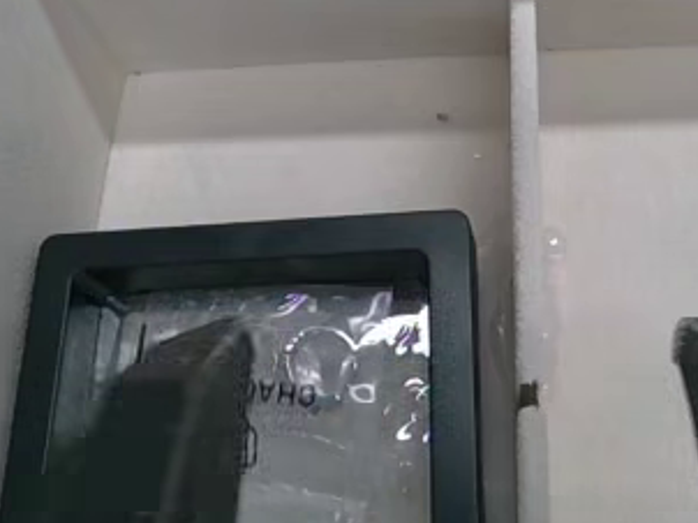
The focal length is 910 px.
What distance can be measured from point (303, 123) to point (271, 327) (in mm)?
41

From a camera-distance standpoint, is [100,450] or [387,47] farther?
[387,47]

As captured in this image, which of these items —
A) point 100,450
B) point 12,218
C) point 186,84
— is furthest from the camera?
point 186,84

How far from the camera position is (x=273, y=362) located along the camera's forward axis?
14.2 centimetres

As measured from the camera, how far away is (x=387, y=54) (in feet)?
0.528

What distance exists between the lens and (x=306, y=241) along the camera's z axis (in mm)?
140

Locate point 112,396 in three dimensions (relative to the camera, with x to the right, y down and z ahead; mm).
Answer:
(-19, 11, 75)

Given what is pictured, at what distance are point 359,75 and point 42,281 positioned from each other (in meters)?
0.065

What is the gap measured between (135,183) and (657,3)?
3.76 inches

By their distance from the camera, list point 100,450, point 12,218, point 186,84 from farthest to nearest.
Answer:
1. point 186,84
2. point 12,218
3. point 100,450

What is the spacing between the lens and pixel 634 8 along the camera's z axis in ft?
0.471

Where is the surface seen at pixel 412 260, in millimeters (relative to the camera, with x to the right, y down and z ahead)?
(10, 0, 137)

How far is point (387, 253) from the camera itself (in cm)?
13.7

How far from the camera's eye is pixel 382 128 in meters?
0.161

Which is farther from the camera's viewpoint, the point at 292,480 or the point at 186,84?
the point at 186,84

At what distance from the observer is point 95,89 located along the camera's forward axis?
0.161 m

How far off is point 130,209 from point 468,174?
0.061 metres

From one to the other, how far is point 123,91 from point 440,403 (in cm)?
8.7

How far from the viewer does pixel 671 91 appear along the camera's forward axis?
153 mm

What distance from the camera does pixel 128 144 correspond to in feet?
0.556

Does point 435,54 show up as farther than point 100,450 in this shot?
Yes

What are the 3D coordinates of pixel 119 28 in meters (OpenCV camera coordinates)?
(-0.040, -0.041, 0.160)

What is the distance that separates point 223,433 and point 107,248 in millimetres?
74
